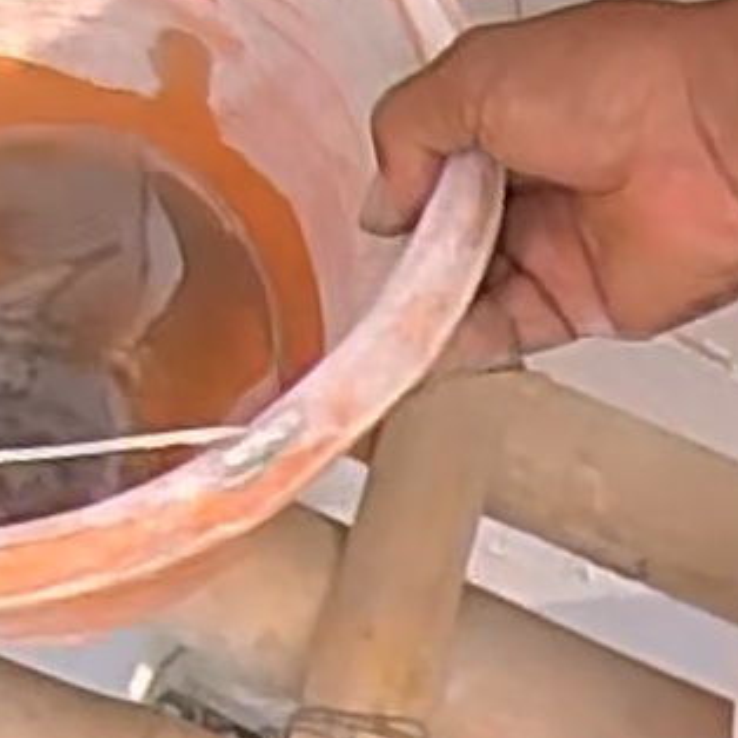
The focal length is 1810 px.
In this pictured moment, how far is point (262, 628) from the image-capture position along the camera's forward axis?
0.624 meters

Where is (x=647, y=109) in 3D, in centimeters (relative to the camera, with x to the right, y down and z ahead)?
(6.2, -5.8, 40.0)

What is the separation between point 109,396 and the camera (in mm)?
592

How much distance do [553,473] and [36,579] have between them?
299mm

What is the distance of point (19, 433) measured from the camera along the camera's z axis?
57.9cm

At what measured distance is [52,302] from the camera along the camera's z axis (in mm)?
588

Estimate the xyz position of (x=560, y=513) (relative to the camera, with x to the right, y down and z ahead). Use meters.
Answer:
(0.069, 0.051, 0.666)

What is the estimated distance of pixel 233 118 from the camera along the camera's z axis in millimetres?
577

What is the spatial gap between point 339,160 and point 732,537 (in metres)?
0.224

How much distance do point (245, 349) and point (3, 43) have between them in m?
0.129

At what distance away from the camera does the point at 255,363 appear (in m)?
0.607

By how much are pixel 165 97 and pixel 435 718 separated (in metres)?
0.225

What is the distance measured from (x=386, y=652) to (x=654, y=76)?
0.268 metres

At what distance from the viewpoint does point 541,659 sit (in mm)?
638

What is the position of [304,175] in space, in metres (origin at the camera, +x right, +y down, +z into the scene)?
(-0.020, -0.060, 0.561)

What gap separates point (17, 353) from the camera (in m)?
0.585

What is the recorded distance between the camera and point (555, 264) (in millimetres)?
452
